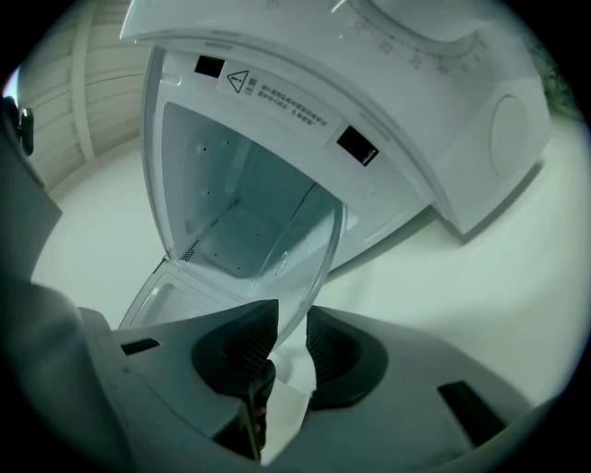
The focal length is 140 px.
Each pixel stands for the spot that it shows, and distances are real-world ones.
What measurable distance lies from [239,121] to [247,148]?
27.3 centimetres

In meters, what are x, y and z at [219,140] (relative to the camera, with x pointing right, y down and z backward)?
(-0.129, -0.159, -0.197)

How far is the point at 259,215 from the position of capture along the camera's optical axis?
44.4 cm

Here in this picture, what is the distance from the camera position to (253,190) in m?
0.399

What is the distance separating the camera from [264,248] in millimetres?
393

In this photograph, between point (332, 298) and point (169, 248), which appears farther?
point (169, 248)

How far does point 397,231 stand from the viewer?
0.374 ft

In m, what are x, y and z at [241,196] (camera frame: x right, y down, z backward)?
(-0.167, -0.117, -0.419)

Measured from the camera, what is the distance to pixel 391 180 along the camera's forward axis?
0.073m

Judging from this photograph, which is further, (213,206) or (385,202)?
(213,206)

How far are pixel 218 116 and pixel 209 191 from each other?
0.247 m

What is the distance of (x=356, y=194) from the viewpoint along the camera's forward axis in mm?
86

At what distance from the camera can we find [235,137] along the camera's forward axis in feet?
0.771

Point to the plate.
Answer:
(298, 235)

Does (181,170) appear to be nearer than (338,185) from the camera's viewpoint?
No

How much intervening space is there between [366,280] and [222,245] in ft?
1.061

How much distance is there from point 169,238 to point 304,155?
0.829 ft

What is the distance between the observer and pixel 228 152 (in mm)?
251
